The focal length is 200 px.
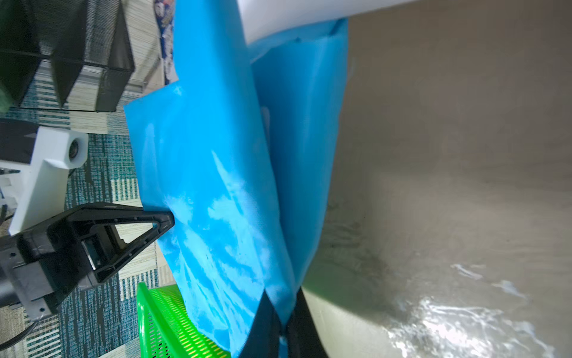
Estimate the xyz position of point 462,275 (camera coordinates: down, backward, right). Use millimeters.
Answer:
(54, -117, 105)

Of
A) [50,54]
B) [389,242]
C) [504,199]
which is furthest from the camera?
[50,54]

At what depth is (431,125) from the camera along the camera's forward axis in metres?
0.123

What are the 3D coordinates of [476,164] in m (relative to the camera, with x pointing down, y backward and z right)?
(-0.007, -0.110, 0.106)

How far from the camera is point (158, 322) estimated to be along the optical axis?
284 mm

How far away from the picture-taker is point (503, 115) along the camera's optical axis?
10.1 cm

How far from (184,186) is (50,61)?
0.676m

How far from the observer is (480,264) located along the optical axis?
111 mm

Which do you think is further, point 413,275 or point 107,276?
point 107,276

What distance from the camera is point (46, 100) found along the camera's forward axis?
575 mm

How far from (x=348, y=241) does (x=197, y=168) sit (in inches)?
5.12

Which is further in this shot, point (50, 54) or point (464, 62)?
point (50, 54)

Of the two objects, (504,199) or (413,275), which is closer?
(504,199)

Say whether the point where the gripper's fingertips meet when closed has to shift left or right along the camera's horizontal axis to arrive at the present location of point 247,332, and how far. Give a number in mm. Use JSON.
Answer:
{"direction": "left", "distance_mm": 23}

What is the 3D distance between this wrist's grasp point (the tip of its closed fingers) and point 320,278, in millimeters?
112

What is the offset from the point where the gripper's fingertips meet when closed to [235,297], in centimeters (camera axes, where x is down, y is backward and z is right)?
(2.3, -3.8, -3.2)

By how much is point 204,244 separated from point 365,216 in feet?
0.411

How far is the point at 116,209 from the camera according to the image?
0.644 ft

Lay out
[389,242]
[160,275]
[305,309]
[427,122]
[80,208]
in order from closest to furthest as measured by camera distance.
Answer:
1. [305,309]
2. [427,122]
3. [389,242]
4. [80,208]
5. [160,275]

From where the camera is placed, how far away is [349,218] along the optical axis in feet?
0.547

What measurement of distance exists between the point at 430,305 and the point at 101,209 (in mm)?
277

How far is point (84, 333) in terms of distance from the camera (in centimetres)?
63.3

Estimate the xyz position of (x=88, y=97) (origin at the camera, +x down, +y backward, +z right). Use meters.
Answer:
(-0.237, -0.635, -0.617)

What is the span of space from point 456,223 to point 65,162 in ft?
0.983

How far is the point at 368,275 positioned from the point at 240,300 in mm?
99

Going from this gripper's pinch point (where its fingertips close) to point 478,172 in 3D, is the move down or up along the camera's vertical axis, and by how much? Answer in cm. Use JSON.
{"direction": "up", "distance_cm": 5.3}

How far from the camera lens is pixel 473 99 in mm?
108
